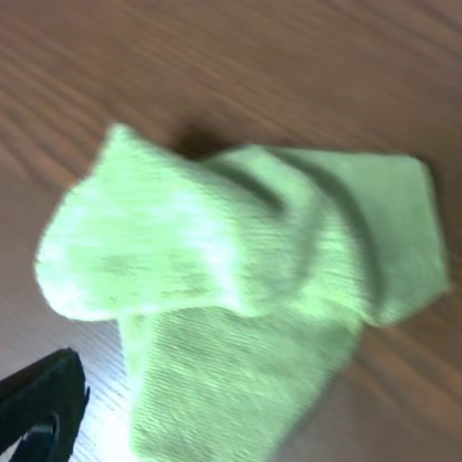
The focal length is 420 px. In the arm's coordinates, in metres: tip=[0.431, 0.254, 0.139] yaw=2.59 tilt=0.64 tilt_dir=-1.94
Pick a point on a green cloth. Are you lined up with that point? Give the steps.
Green cloth: at (250, 250)
Spot straight below the gripper: (311, 341)
Offset right in the picture ≈ -0.029 m
Offset up in the picture ≈ 0.047 m
Picture right, in the arm's axes = (cos(yaw), sin(yaw)) = (cos(2.59), sin(2.59)) = (-0.852, 0.524)
Picture up, in the arm's axes = (-sin(yaw), cos(yaw)) = (-0.524, -0.852)
Move = offset right × picture right + offset up × picture up = -0.029 × (-0.852, 0.524) + 0.047 × (-0.524, -0.852) = (0.000, -0.055) m
Goal = tip + move = (0.431, 0.254) + (0.000, -0.055) = (0.431, 0.199) m
Distance to move = √(0.000² + (-0.055)²) = 0.055 m
Lined up (within 0.02 m)? 0.055 ≥ 0.02, so no
